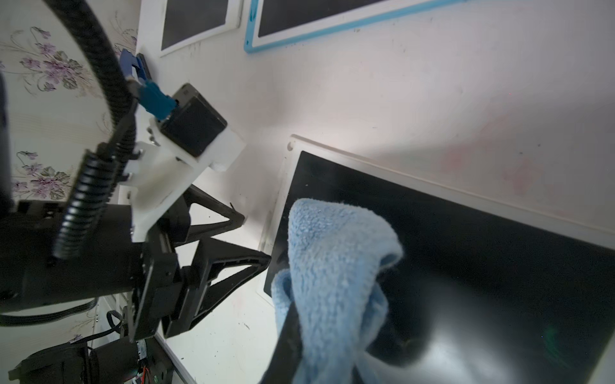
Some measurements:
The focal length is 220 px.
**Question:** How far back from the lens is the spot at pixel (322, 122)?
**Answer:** 19.6 centimeters.

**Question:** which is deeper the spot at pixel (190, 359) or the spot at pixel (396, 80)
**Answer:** The spot at pixel (190, 359).

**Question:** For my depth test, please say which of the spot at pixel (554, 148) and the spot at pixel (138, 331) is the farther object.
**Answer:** The spot at pixel (138, 331).

